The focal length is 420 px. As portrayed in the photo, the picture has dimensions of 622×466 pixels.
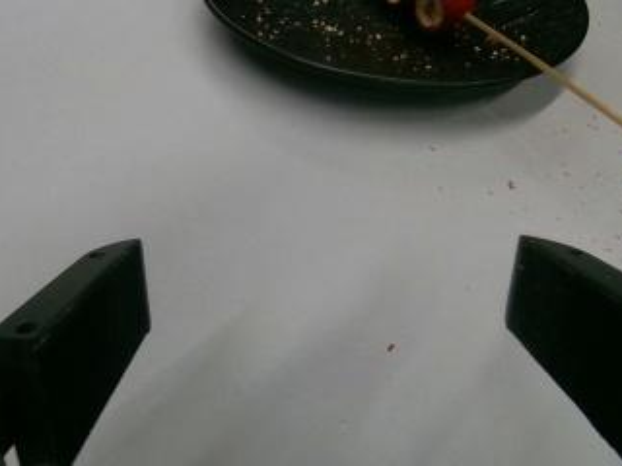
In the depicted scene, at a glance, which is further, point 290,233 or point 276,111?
point 276,111

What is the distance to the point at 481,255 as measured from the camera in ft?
0.50

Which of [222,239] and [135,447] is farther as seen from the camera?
[222,239]

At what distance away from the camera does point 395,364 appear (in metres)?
0.13

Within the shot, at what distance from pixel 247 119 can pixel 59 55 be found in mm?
108

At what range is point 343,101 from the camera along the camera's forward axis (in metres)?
0.20

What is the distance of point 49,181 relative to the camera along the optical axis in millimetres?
153

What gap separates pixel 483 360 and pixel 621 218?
90 mm

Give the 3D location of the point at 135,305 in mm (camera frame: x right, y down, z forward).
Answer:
(-37, 15, 85)

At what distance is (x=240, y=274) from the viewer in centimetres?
13.9

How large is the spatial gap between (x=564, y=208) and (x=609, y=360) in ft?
0.37

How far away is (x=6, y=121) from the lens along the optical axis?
0.560ft

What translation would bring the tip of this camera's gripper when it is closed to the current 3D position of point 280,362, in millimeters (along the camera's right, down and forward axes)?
(-12, 31, 10)

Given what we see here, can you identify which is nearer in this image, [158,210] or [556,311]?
[556,311]

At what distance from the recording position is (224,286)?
5.33 inches

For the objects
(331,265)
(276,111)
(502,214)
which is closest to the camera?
(331,265)

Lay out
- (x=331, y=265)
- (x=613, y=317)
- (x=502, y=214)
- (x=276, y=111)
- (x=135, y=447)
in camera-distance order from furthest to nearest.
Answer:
1. (x=276, y=111)
2. (x=502, y=214)
3. (x=331, y=265)
4. (x=135, y=447)
5. (x=613, y=317)

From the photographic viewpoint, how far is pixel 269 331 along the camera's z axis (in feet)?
0.42

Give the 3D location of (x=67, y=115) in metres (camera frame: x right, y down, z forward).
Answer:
(-0.107, -0.052, 0.176)

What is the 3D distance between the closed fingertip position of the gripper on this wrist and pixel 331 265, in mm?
32

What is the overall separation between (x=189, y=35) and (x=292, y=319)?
0.17 meters

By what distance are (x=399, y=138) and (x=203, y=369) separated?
12.6 cm

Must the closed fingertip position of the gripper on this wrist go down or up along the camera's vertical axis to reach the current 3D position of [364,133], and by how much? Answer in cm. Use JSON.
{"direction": "up", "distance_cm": 5.0}

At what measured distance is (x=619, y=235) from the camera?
16.4 cm

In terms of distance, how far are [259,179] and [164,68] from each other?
8.8 cm

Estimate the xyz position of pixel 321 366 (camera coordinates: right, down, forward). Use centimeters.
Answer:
(0.3, 3.9, 12.3)

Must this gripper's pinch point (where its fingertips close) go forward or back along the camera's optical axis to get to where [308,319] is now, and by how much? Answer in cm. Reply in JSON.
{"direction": "forward", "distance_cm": 1.9}
